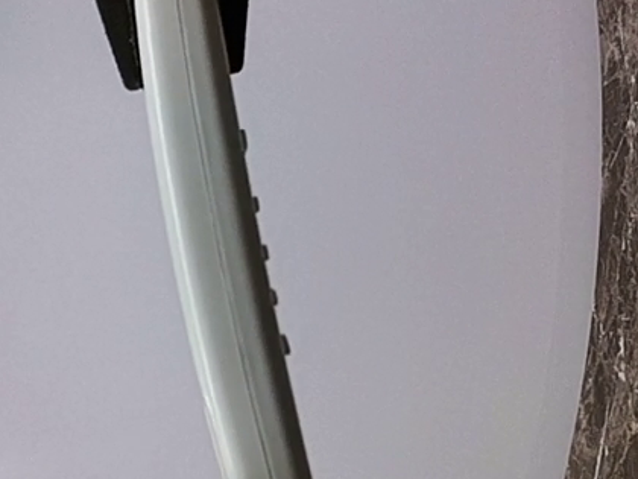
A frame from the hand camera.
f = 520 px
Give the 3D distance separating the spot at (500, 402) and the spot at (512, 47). 41.5 cm
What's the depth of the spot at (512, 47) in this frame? 55.6 cm
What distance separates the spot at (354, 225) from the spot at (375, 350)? 14.5 cm
